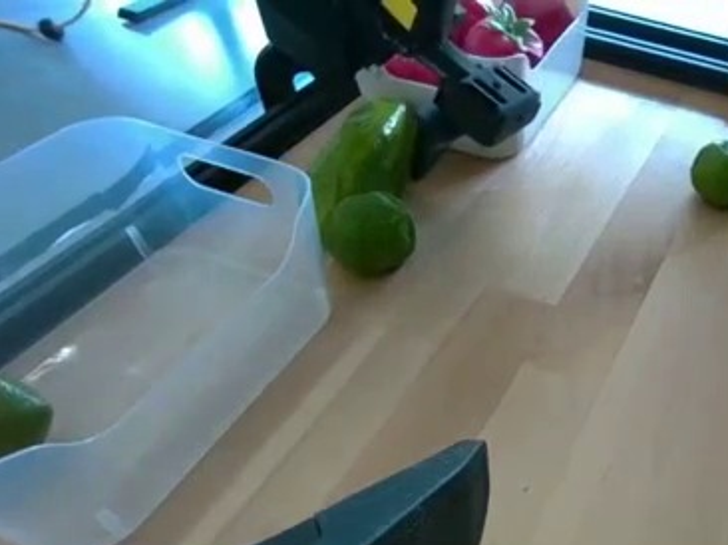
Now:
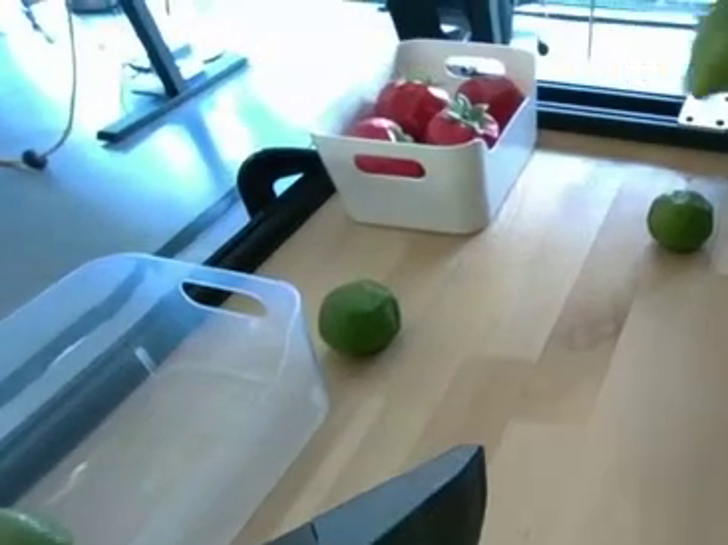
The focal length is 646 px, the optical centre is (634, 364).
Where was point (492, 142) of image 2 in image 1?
[535, 61]
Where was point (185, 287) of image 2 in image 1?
[187, 164]
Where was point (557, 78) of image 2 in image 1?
[610, 6]
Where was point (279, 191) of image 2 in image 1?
[299, 86]
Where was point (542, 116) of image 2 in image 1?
[589, 43]
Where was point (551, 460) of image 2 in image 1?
[562, 413]
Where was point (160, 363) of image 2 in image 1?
[156, 248]
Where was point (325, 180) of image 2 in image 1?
[349, 79]
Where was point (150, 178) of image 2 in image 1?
[168, 65]
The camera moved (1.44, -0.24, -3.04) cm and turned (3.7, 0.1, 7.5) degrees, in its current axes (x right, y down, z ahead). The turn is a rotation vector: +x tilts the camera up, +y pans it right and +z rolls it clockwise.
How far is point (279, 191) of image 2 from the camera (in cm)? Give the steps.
Same point in image 1: (299, 86)
Lens distortion: small
Corrected for the turn = (299, 86) rotated by (-3.7, -0.1, -7.5) degrees = (275, 178)
Parallax in y = 178 - 191 = -13 px
Pixels from centre = 178 - 364 = -186 px
Depth = (focal length * move down - pixels from centre * move ahead) / parallax = (646 * (-0.24) - (-186) * (-3.04)) / (-13) = (-155.04 - 565.44) / (-13) = -720.48 / (-13) = 55.4 cm
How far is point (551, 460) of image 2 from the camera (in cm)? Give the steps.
Same point in image 1: (562, 413)
Lens distortion: small
Corrected for the turn = (562, 413) rotated by (-3.7, -0.1, -7.5) degrees = (570, 464)
Parallax in x = 570 - 551 = 19 px
Pixels from centre = 570 - 634 = -64 px
Depth = (focal length * move right - pixels from centre * move ahead) / parallax = (646 * 1.44 - (-64) * (-3.04)) / 19 = (930.24 - 194.56) / 19 = 735.68 / 19 = 38.7 cm
